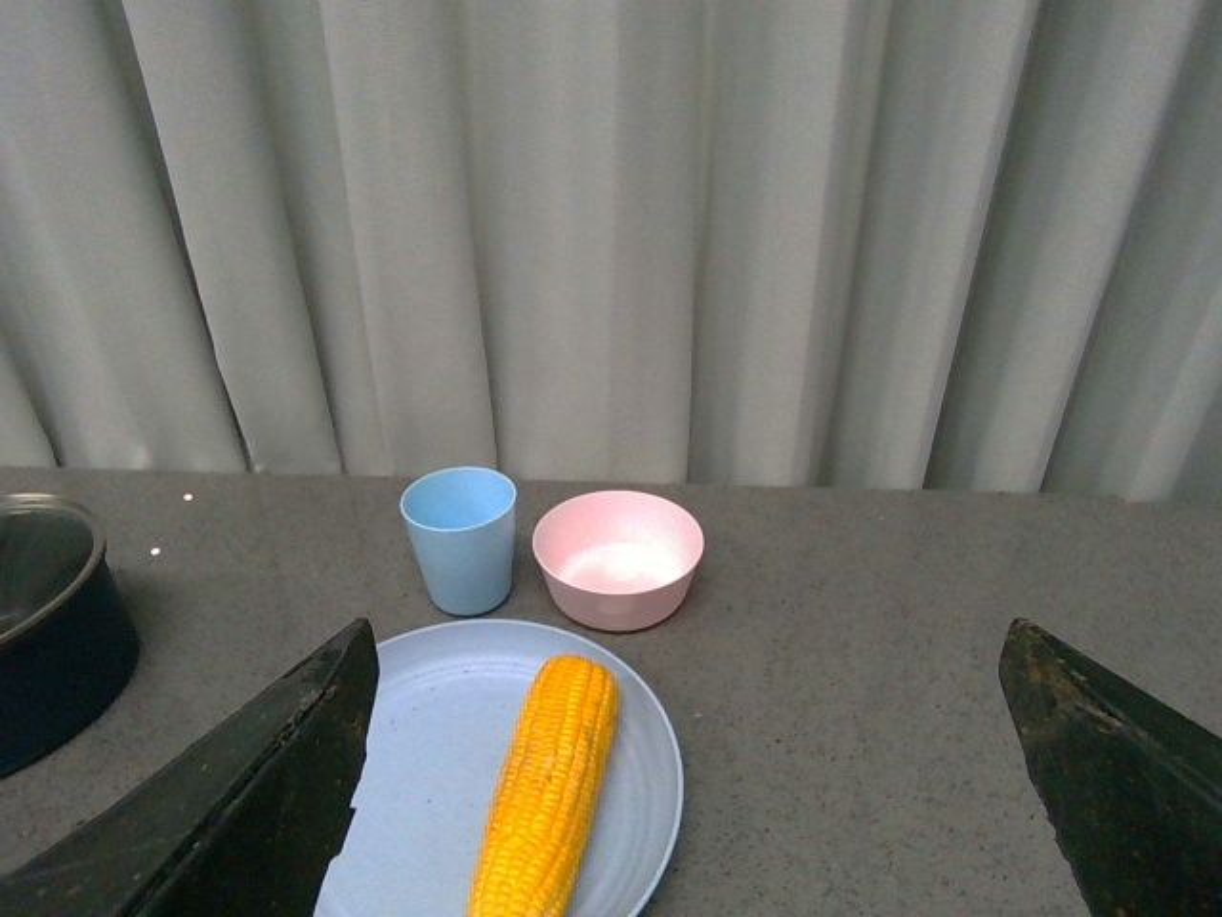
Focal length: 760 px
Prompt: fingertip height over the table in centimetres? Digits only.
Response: 29.2

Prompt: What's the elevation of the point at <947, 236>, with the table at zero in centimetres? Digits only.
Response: 22.4

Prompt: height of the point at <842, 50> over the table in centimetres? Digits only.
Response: 34.9

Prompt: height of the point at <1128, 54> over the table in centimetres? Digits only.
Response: 34.6

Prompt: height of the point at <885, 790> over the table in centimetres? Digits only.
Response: 0.0

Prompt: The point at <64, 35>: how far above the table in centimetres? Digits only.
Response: 35.7

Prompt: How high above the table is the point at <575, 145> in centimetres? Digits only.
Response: 28.8

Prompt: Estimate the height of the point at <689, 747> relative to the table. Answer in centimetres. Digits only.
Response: 0.0

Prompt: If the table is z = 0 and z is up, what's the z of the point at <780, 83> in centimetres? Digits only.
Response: 32.7

